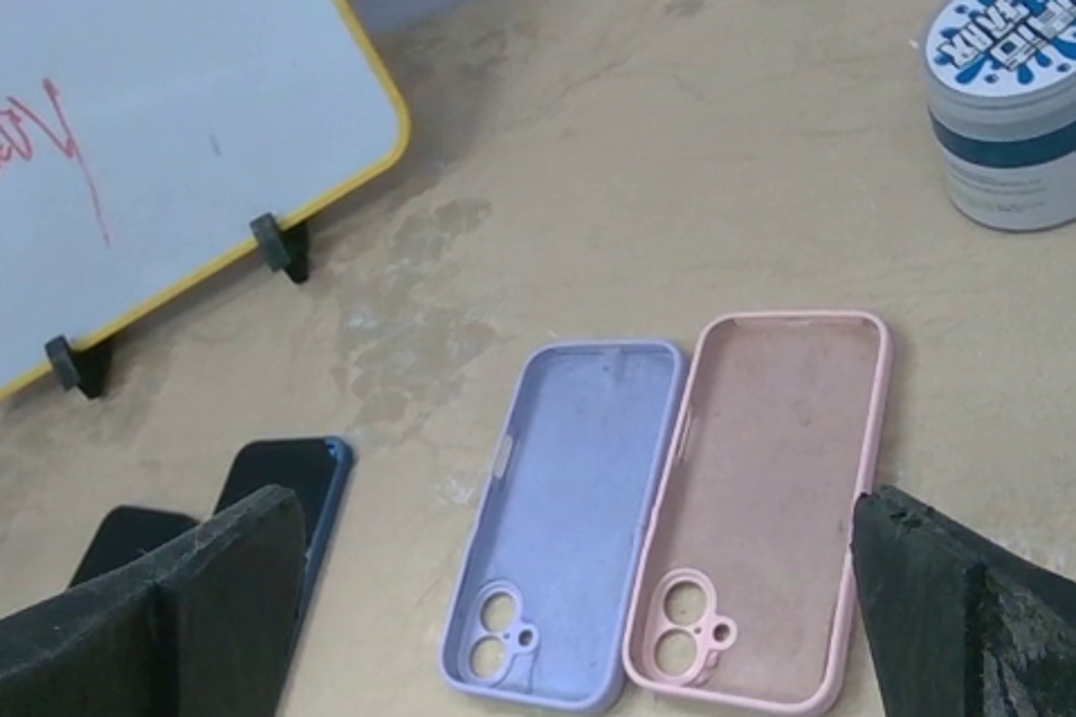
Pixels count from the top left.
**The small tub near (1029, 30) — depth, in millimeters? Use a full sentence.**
In camera coordinates, the small tub near (1029, 30) has a depth of 318 millimeters.

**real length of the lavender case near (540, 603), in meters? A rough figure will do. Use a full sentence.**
From one end to the other, the lavender case near (540, 603) is roughly 0.15 meters.

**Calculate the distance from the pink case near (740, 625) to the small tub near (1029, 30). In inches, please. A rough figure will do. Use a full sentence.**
Measured point to point, the pink case near (740, 625) and the small tub near (1029, 30) are 9 inches apart.

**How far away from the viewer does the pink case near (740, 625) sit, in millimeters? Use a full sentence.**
In this image, the depth of the pink case near (740, 625) is roughly 336 millimeters.

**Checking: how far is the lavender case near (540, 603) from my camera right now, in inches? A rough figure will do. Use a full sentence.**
The range from the camera to the lavender case near (540, 603) is 15 inches.

